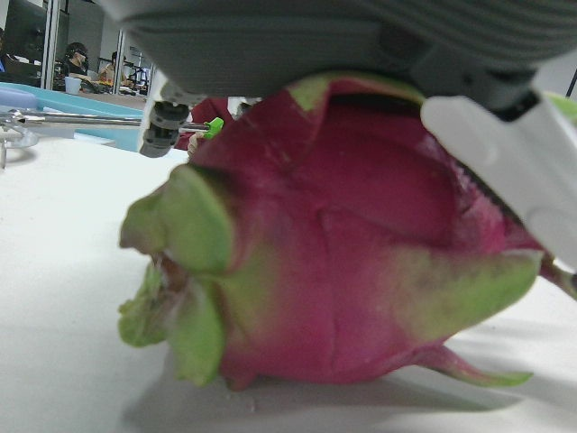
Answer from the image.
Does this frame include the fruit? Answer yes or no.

yes

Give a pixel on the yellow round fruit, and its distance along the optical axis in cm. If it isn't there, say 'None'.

None

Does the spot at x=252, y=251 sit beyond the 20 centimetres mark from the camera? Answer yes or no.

no

